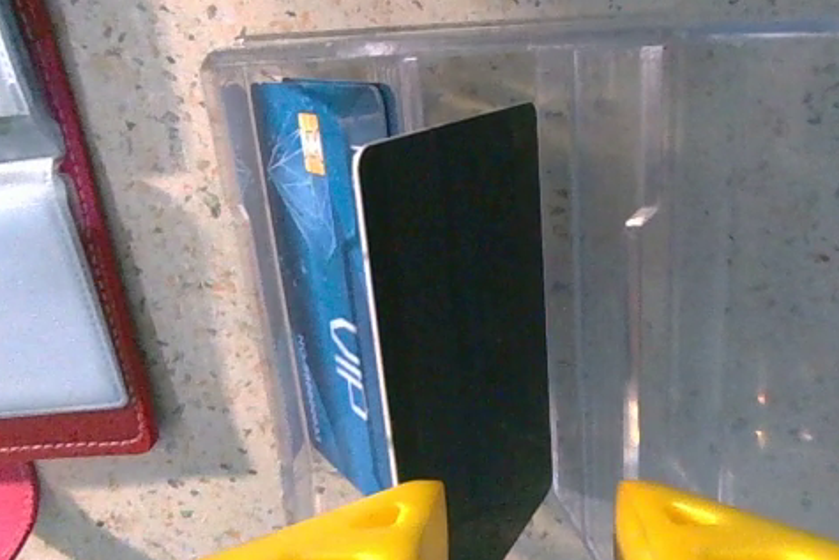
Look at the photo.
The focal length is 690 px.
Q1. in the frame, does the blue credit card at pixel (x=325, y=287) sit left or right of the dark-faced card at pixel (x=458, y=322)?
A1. Left.

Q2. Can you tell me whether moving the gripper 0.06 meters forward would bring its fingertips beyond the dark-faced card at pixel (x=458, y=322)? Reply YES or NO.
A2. YES.

